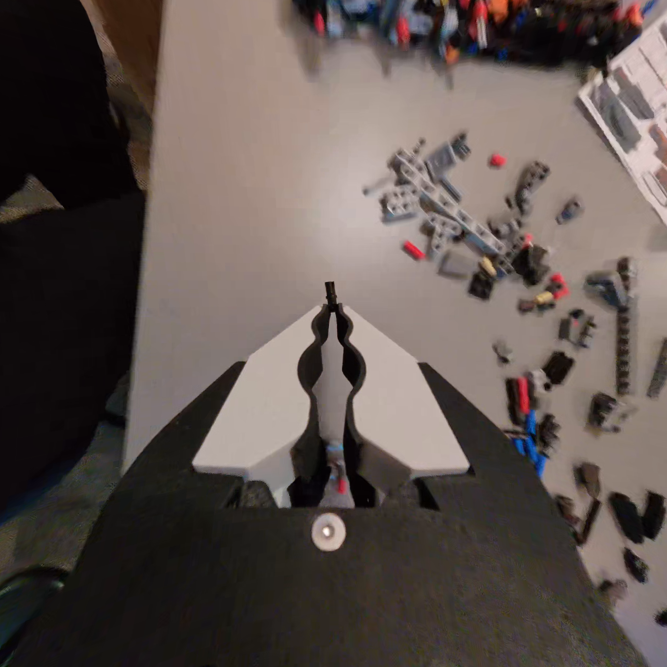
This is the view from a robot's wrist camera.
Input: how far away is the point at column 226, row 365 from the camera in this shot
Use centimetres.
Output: 16.1 centimetres.
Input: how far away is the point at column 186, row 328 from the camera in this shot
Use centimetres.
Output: 15.8 centimetres.
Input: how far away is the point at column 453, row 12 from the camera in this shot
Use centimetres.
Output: 17.9 centimetres.
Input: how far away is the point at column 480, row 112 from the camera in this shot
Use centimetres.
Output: 20.3 centimetres.
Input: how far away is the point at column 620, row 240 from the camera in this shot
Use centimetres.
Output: 22.2 centimetres.
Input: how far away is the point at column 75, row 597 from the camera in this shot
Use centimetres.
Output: 4.4 centimetres.
